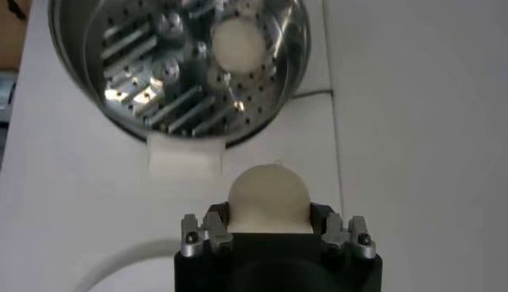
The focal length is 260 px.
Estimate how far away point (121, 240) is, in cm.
43.2
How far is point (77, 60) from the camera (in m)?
0.308
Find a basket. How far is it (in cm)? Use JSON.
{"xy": [178, 67], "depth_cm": 36.7}
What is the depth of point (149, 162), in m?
0.280
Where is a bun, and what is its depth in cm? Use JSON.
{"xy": [267, 198], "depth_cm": 21.2}
